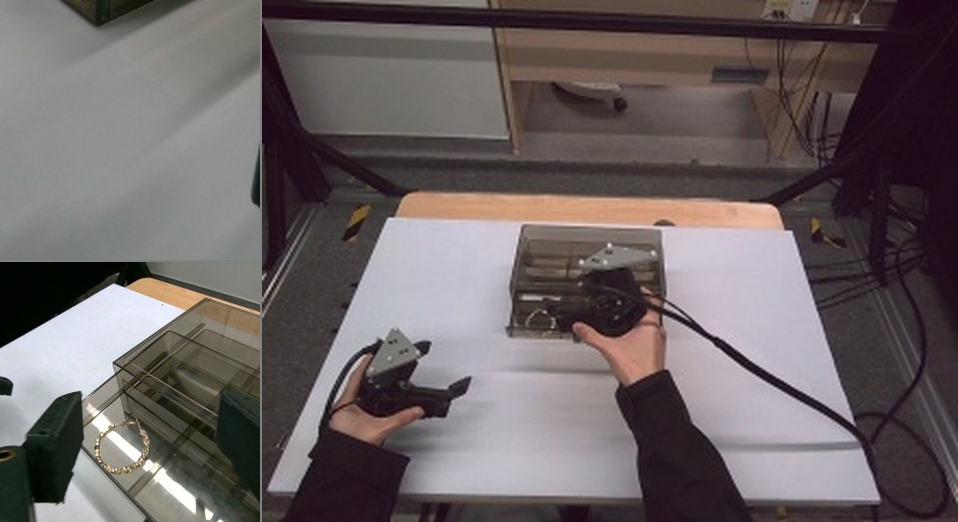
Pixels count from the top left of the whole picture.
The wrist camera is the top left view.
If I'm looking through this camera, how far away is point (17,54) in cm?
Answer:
19.0
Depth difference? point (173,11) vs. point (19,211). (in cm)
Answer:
9.9
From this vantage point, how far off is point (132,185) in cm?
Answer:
14.8
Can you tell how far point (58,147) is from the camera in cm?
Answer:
15.5
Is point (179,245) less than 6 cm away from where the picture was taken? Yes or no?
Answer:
No
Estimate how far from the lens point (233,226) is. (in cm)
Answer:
14.4
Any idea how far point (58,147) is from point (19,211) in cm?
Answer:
3.6
